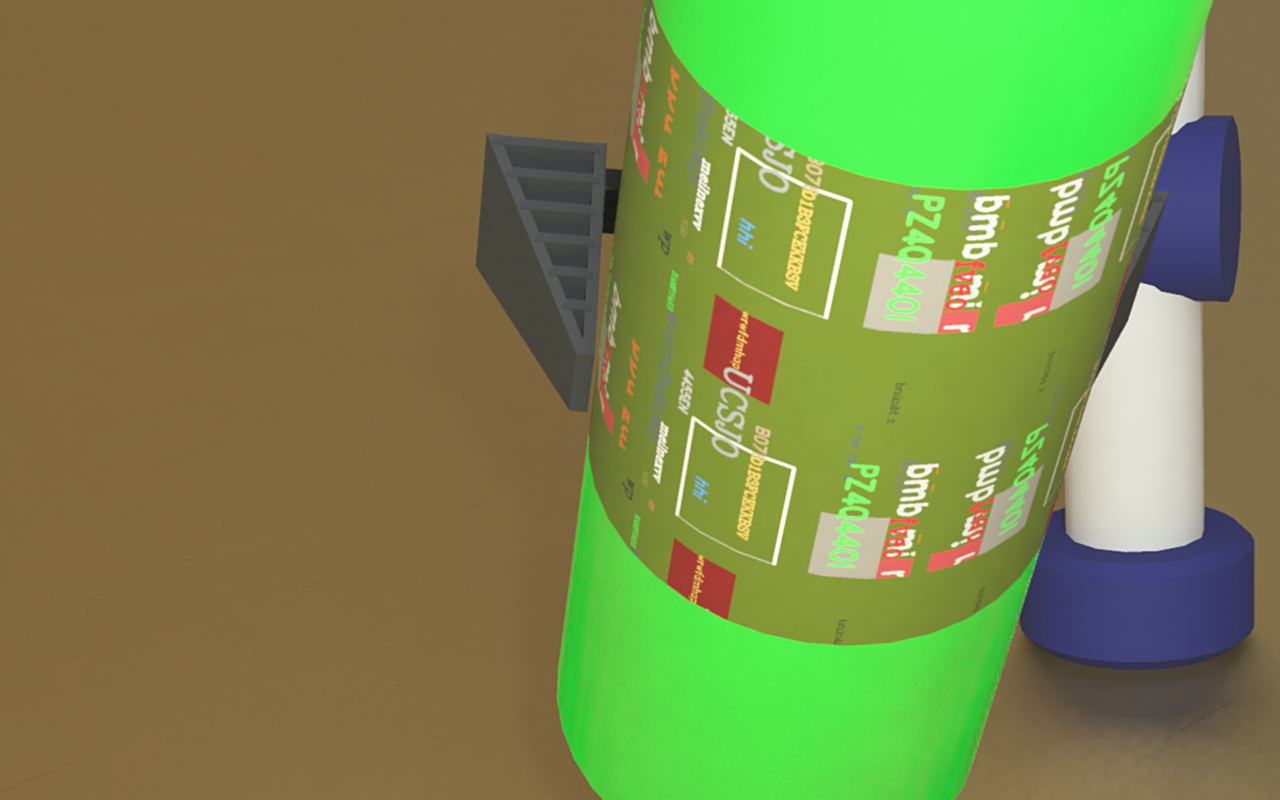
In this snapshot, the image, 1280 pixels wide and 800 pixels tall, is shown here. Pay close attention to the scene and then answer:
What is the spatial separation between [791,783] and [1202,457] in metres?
0.42

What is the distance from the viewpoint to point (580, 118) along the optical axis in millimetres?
1971

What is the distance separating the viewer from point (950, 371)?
493 millimetres

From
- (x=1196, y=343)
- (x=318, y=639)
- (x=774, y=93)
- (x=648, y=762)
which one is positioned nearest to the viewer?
(x=774, y=93)

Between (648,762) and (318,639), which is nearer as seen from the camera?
(648,762)

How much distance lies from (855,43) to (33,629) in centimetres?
67.1

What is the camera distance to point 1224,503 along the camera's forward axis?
43.97 inches

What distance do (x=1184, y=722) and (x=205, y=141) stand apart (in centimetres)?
117.2

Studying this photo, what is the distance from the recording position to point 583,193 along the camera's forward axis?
59.7 cm

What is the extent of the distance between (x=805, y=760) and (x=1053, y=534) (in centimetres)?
42.1

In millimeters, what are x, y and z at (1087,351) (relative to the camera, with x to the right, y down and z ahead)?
(75, -8, 514)

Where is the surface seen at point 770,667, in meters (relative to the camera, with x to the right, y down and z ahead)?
(0.024, 0.048, 0.554)

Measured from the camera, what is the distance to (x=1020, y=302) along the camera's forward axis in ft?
1.59

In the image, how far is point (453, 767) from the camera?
0.91 m

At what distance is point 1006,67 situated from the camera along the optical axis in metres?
0.44

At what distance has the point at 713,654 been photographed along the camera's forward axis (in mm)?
557

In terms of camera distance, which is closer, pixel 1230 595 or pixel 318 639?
pixel 1230 595

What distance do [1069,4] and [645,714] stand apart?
19.6 centimetres

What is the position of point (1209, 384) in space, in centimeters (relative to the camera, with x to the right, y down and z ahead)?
(23.7, -0.6, 127.3)

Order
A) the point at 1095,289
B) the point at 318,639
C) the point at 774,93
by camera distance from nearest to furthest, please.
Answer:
the point at 774,93 → the point at 1095,289 → the point at 318,639

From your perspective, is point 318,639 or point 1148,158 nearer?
point 1148,158

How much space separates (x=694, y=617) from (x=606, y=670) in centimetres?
4.0

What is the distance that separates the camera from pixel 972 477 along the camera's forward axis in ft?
1.70
